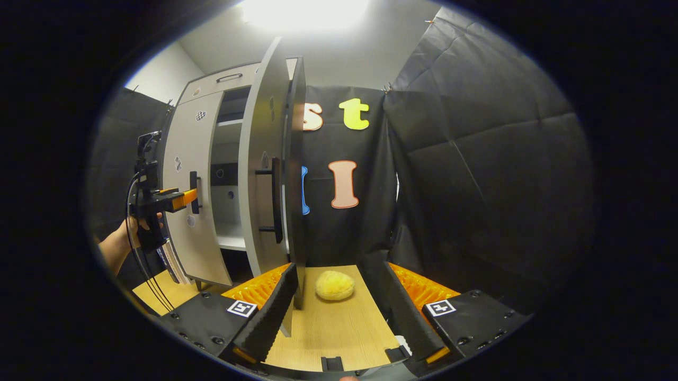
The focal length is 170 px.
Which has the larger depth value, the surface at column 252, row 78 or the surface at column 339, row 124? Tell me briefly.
Probably the surface at column 339, row 124.

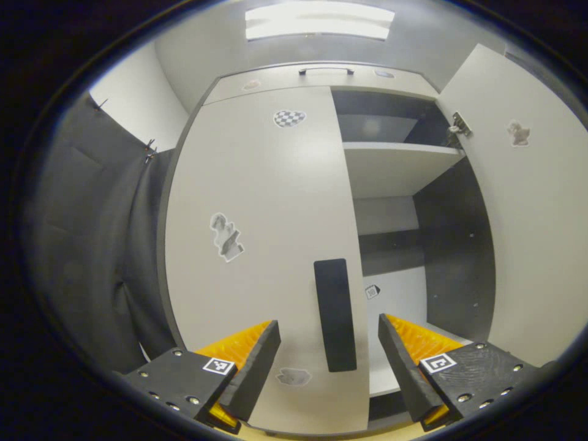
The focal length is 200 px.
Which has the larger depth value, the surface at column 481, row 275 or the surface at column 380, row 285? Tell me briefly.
Probably the surface at column 380, row 285.

